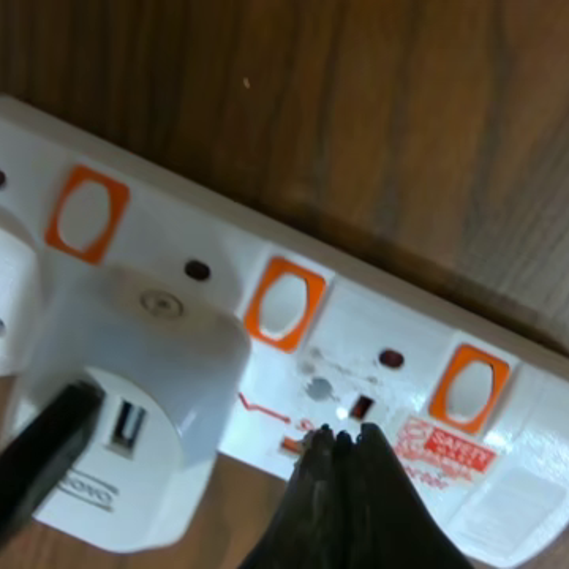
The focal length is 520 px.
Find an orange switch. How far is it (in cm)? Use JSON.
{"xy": [473, 380], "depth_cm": 13.4}
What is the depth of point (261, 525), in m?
0.20
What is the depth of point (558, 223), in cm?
13.7
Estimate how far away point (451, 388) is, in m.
0.13
